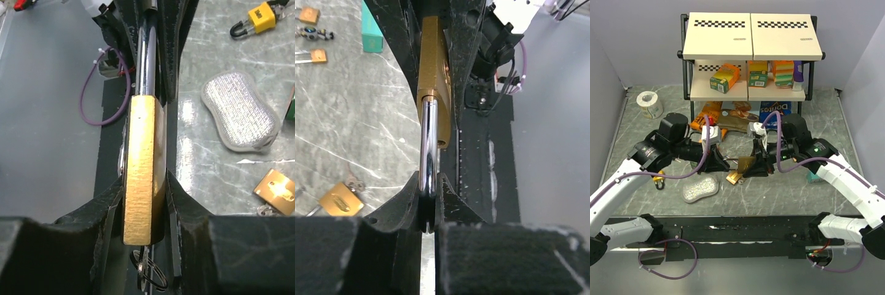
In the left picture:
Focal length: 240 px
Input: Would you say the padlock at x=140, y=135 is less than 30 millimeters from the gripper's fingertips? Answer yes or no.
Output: no
